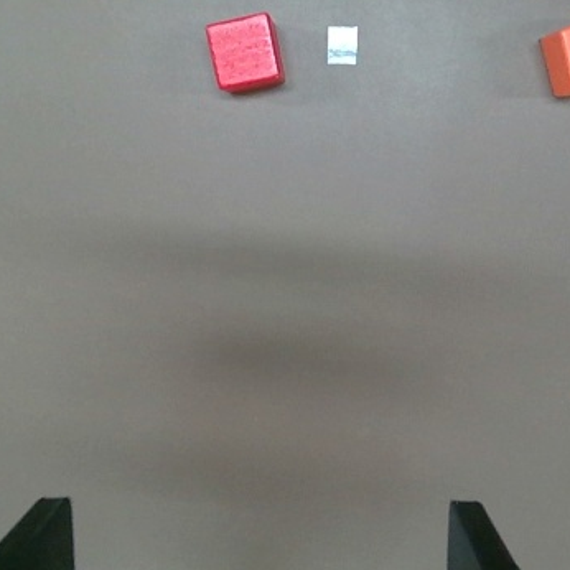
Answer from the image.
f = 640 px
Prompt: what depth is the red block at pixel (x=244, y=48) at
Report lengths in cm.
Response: About 48.8 centimeters.

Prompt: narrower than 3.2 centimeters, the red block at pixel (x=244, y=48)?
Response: No.

